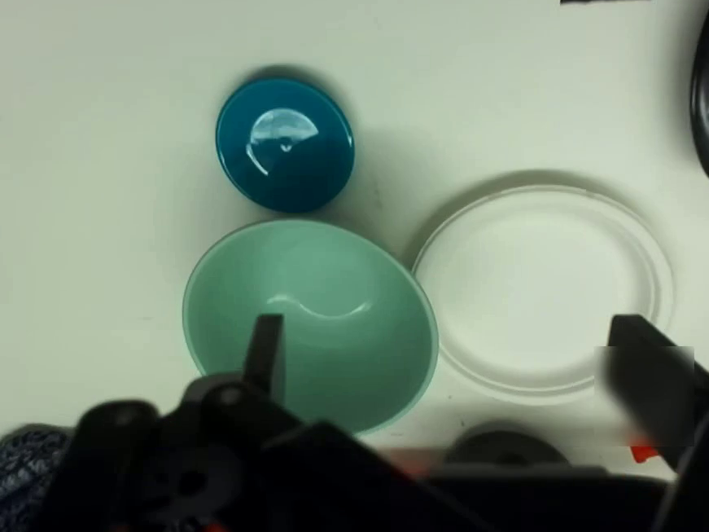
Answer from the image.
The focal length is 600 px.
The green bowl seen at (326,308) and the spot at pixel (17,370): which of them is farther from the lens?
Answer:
spot at pixel (17,370)
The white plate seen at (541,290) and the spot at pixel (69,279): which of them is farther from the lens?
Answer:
spot at pixel (69,279)
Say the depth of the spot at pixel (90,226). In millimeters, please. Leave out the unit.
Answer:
474
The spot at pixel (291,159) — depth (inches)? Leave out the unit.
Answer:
16.4
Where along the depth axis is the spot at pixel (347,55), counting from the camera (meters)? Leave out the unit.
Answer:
0.386
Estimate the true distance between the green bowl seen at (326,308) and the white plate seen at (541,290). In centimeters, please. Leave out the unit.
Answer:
15.7
